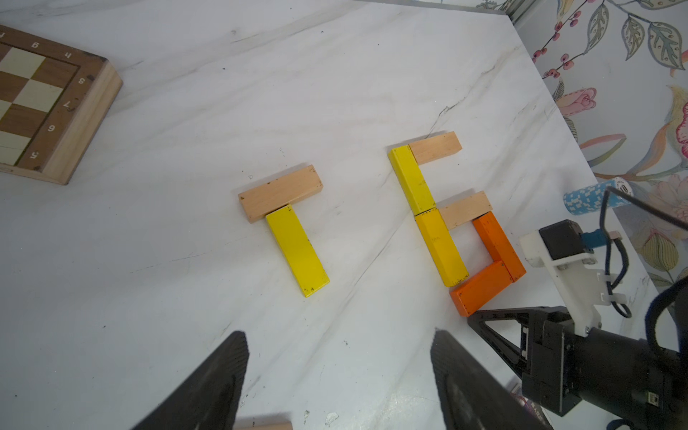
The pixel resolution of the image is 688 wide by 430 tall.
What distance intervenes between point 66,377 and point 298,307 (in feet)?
0.600

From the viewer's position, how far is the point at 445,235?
306 mm

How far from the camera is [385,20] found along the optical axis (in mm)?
421

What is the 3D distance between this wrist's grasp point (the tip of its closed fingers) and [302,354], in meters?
0.168

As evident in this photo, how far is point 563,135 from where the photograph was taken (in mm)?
468

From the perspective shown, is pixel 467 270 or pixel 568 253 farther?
pixel 467 270

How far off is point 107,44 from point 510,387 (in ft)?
1.965

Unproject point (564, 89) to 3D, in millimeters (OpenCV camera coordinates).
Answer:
(497, -249, 535)

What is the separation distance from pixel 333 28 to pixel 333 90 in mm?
114

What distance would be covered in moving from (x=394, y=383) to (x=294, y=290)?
0.139 metres

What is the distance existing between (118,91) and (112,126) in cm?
4.0

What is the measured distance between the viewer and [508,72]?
47.8 centimetres

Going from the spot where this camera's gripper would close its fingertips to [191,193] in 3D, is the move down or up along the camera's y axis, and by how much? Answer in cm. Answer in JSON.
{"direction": "up", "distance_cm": 6.6}

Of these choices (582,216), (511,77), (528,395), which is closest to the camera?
(528,395)

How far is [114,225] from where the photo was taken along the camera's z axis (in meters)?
0.225

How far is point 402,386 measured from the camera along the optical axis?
0.254 m

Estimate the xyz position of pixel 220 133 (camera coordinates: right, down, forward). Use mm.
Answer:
(-139, -82, 279)

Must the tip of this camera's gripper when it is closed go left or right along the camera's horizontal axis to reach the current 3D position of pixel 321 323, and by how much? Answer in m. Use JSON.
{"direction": "left", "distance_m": 0.020}

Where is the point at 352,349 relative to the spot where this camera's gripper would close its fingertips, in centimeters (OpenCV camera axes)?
(1.2, 8.6, 15.6)

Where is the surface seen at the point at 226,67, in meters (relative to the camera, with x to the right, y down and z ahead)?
(-0.145, -0.168, 0.307)

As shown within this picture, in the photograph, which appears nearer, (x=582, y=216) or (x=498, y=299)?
(x=498, y=299)

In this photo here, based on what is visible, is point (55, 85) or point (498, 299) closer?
point (55, 85)

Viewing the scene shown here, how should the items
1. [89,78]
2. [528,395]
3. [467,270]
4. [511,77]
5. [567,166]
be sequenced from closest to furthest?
[528,395] → [89,78] → [467,270] → [567,166] → [511,77]

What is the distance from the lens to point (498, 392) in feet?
0.211

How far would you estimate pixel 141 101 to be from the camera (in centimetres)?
26.5

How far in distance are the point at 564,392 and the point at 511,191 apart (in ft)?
0.885

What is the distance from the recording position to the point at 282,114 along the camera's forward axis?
309 millimetres
